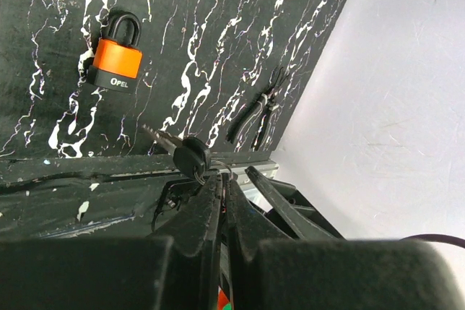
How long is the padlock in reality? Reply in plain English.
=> Measured end to end, the padlock is approximately 72 mm.
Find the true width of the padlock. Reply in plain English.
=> The padlock is roughly 41 mm across.
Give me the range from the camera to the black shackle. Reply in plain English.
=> Looking through the camera, the black shackle is about 278 mm away.
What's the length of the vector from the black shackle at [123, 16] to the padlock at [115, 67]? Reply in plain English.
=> The 3D distance between the black shackle at [123, 16] and the padlock at [115, 67] comes to 45 mm.
